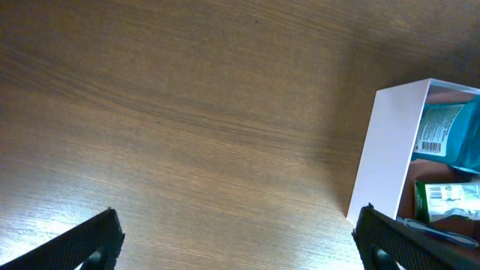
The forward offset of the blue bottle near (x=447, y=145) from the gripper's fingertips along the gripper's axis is 15.0 cm.
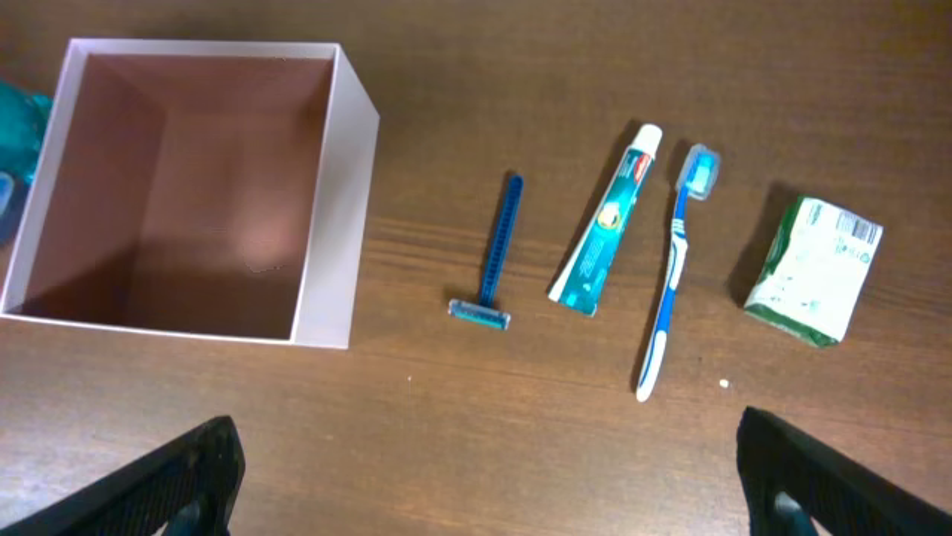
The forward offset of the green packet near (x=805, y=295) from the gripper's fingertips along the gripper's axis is 20.4 cm.
